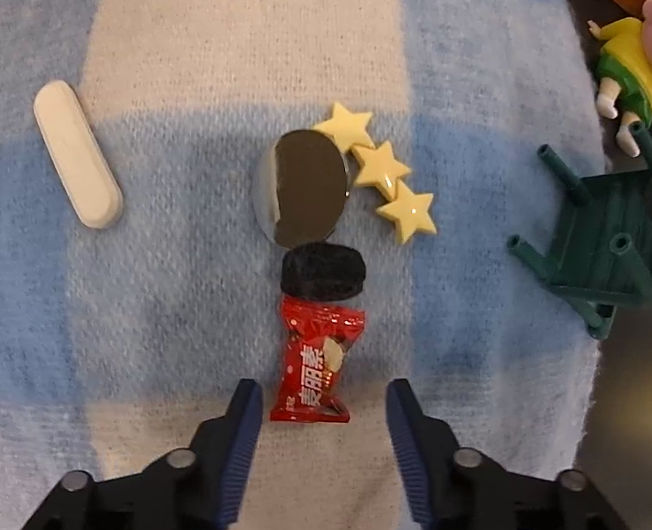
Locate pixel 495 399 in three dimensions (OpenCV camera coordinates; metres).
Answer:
(0.080, 0.062, 0.151)

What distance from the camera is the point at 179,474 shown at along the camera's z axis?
0.066 m

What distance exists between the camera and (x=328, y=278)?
0.363 ft

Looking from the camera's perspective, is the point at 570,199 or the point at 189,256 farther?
the point at 570,199

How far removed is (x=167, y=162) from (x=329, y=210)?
59mm

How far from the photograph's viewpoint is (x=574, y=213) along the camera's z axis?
151mm

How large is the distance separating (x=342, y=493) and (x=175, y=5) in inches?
8.39

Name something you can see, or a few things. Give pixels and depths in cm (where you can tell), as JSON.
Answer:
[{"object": "red candy wrapper", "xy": [316, 365], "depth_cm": 11.6}, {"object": "small round mirror", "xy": [304, 188]}, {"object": "white oblong bar", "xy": [76, 153], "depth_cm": 9.9}]

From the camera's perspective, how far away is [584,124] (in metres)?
0.159

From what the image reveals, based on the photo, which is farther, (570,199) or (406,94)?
(570,199)

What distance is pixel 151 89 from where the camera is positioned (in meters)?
0.111

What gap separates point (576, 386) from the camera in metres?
0.166

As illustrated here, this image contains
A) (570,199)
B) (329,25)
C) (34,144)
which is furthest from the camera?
(570,199)

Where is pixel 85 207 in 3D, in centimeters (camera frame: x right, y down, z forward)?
(-7.8, -2.0, 10.1)

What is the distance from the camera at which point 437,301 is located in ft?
0.461

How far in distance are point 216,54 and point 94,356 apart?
11.8 centimetres

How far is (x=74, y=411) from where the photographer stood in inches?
4.26

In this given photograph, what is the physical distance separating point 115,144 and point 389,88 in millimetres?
104
